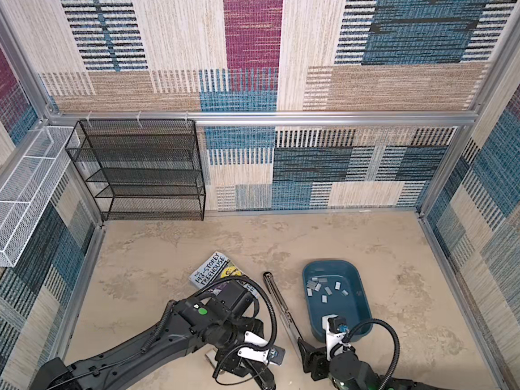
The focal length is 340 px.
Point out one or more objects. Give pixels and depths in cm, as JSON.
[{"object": "black wire mesh shelf", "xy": [134, 167], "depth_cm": 112.3}, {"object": "staple strips in tray", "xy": [314, 285], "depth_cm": 102.7}]
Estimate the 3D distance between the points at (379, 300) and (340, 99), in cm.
58.7
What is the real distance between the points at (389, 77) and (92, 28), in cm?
74.8
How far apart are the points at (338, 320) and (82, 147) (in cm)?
81.5
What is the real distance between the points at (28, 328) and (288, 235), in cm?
80.2
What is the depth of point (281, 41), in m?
0.823
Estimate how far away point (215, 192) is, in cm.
120.4
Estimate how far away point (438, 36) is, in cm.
82.3
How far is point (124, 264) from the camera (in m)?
1.098
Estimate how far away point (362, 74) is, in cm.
89.4
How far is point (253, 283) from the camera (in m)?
0.644
